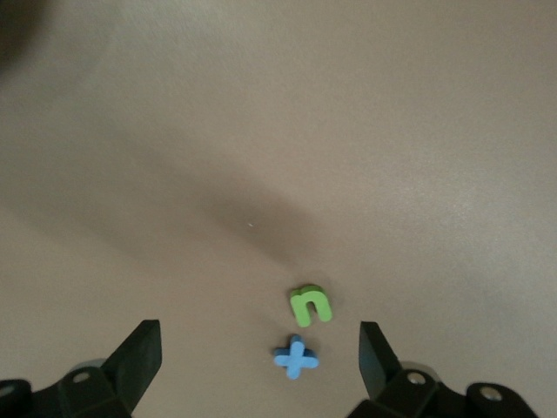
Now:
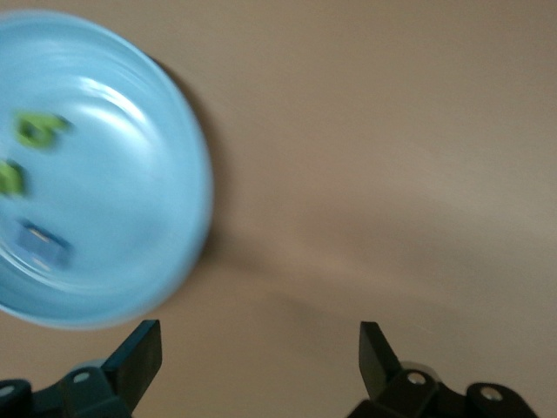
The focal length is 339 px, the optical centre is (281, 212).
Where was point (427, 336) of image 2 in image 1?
[248, 231]
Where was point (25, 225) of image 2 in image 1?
out of view
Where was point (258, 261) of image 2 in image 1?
[68, 76]
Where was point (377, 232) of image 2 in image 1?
[217, 83]
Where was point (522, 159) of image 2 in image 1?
[409, 46]
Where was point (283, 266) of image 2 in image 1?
[97, 91]
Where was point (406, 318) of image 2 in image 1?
[227, 201]
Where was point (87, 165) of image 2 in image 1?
out of view
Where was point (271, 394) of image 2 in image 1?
[56, 248]
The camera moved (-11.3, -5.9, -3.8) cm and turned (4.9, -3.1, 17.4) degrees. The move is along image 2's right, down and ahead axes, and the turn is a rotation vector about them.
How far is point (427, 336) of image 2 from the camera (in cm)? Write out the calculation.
Match in image 1: (248, 231)
Lens distortion: small
Without the rotation = (248, 231) rotated by (-4.9, 3.1, -17.4) degrees = (278, 266)
Parallax in x = 278 − 427 = -149 px
Pixels from centre = 278 − 281 = -3 px
Depth = (focal length × move right − pixels from centre × move ahead) / parallax = (339 × (-11.3) − (-3) × (-3.8)) / (-149) = (-3830.7 − 11.4) / (-149) = -3842.1 / (-149) = 25.8 cm
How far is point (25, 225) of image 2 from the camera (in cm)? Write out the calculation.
Match in image 1: out of view, so can't triangulate
Depth by eye ≈ 23.8 cm
